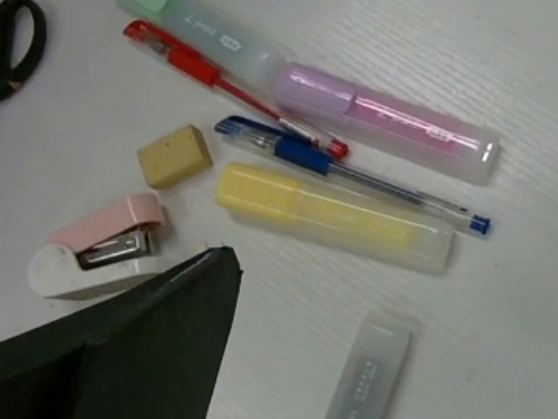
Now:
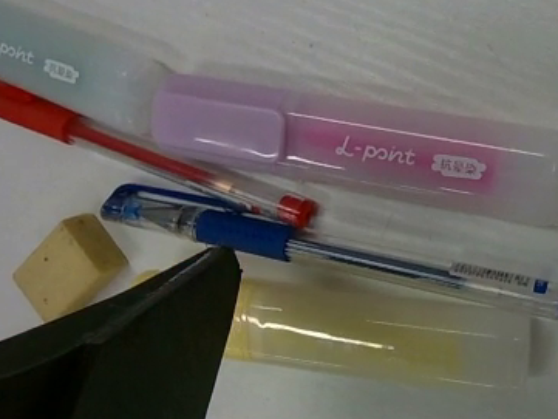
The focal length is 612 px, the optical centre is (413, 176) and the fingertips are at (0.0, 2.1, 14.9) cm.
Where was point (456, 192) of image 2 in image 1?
[433, 149]
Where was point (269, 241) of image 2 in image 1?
[319, 161]
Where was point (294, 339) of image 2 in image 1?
[319, 210]
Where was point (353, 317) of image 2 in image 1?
[357, 205]
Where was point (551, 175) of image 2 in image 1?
[481, 153]
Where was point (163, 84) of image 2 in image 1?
[287, 64]
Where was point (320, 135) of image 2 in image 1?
[369, 108]
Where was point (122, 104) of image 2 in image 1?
[259, 69]
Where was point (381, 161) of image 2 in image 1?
[399, 125]
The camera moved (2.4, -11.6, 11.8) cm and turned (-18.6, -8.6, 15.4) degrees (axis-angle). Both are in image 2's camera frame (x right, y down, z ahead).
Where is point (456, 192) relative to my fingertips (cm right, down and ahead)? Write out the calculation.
In image 1: (433, 149)
Lens distortion: small
Without the rotation = (433, 149) rotated by (18.6, 8.6, -15.4) degrees = (494, -78)
Parallax in y = -78 - 192 = -270 px
Pixels from centre = -78 - 176 = -254 px
Depth = (focal length * move down - pixels from centre * move ahead) / parallax = (612 * (-11.6) - (-254) * 11.8) / (-270) = (-7099.2 - (-2997.2)) / (-270) = -4102 / (-270) = 15.2 cm
Right of the camera = (x - centre x) * depth / focal length = (456 - 413) * 15.2 / 612 = 1.1 cm
Down from the camera = (y - centre y) * depth / focal length = (192 - 176) * 15.2 / 612 = 0.4 cm
Offset = (right, down, depth) - fingertips = (1.1, 0.4, 15.2) - (0.0, 2.1, 14.9) = (1.1, -1.7, 0.3) cm
Between the fingers? maybe
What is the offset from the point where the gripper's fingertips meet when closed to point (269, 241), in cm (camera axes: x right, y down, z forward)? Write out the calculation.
In image 1: (319, 161)
Lens distortion: small
Without the rotation = (319, 161) rotated by (18.6, 8.6, -15.4) degrees = (380, -28)
Parallax in y = -28 - 241 = -269 px
Pixels from centre = -28 - 176 = -204 px
Depth = (focal length * move down - pixels from centre * move ahead) / parallax = (612 * (-11.6) - (-204) * 11.8) / (-269) = (-7099.2 - (-2407.2)) / (-269) = -4692 / (-269) = 17.4 cm
Right of the camera = (x - centre x) * depth / focal length = (269 - 413) * 17.4 / 612 = -4.1 cm
Down from the camera = (y - centre y) * depth / focal length = (241 - 176) * 17.4 / 612 = 1.8 cm
Offset = (right, down, depth) - fingertips = (-4.1, 1.8, 17.4) - (0.0, 2.1, 14.9) = (-4.1, -0.3, 2.5) cm
Between the fingers? no
